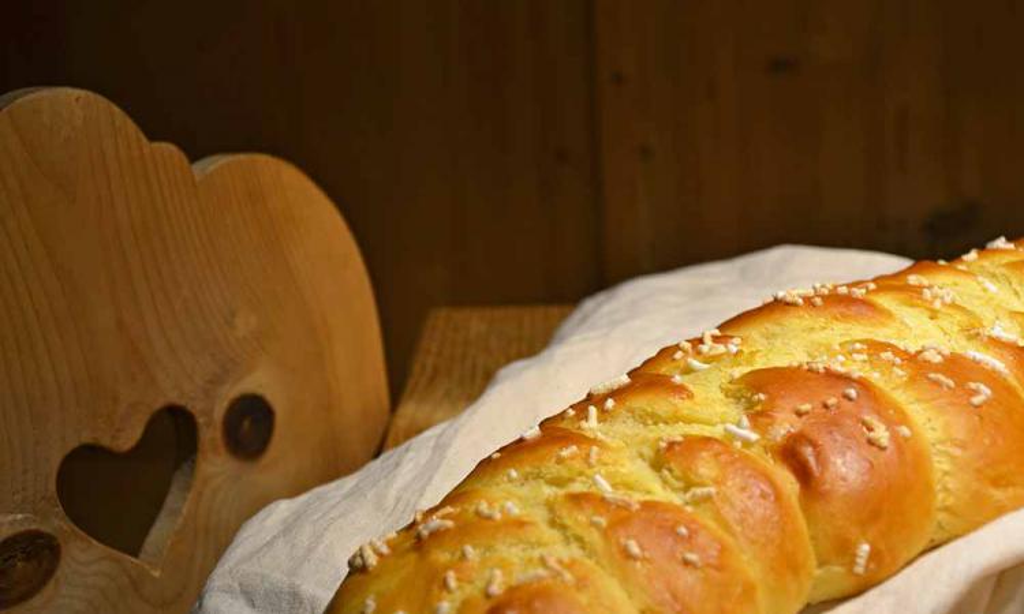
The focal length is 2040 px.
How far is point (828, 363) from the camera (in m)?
0.59
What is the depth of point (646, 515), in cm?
54.0
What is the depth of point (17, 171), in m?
0.58
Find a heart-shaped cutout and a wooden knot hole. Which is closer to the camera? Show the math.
Heart-shaped cutout: at (133, 486), depth: about 93.2 cm
Wooden knot hole: at (249, 426), depth: about 67.1 cm
Comparison: 67.1 < 93.2
Closer: wooden knot hole
